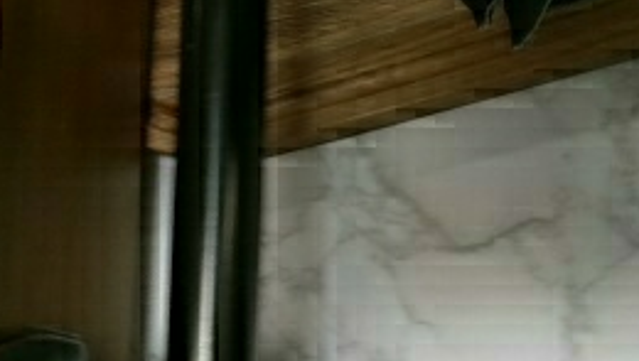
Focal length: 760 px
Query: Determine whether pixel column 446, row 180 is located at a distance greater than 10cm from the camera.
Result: Yes.
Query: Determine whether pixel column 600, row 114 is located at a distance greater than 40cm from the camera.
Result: No.
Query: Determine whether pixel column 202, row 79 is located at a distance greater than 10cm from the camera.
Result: Yes.
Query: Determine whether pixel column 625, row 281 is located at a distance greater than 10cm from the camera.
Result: Yes.
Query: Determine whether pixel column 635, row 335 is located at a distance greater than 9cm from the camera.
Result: Yes.
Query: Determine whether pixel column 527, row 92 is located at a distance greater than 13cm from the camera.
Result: Yes.
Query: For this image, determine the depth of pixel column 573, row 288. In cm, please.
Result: 23.2cm.
